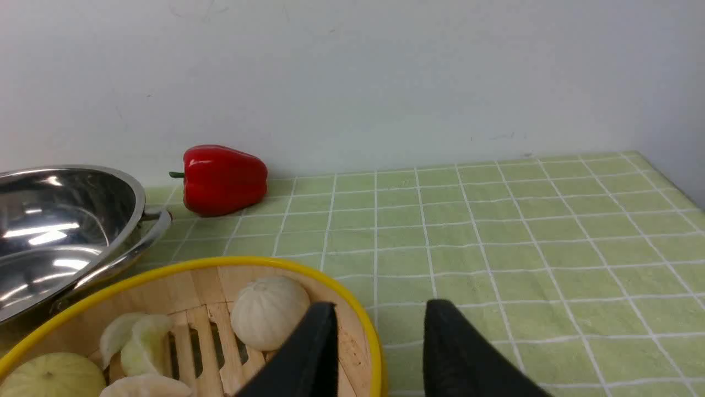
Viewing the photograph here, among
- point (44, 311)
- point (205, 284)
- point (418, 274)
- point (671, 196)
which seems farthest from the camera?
point (671, 196)

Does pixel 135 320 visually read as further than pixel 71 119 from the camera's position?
No

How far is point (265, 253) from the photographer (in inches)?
18.42

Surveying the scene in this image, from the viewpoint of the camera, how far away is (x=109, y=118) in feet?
1.891

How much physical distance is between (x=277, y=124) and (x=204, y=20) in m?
0.131

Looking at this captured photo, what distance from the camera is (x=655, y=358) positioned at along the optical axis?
32.5 cm

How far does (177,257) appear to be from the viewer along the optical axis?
0.475 metres

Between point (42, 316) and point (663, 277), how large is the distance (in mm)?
445

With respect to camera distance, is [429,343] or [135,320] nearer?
[429,343]

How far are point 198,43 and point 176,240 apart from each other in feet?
0.687

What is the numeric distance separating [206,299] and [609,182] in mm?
417

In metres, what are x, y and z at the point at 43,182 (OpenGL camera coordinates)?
(-0.310, 0.025, -0.486)

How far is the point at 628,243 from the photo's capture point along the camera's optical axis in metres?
0.434

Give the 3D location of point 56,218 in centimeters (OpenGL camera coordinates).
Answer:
(-29.9, -1.1, -49.0)

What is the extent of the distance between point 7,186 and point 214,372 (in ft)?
0.995

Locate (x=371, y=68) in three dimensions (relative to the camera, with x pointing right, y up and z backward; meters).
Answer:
(0.009, 0.152, -0.543)

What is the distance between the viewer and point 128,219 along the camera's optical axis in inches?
17.00

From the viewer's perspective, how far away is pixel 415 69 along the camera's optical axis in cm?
54.4

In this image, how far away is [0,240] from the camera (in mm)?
476

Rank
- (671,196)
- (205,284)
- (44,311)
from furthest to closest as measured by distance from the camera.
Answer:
(671,196)
(205,284)
(44,311)

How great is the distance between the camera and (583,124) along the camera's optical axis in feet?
1.882

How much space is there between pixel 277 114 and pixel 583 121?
34.9 cm

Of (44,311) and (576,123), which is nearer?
(44,311)
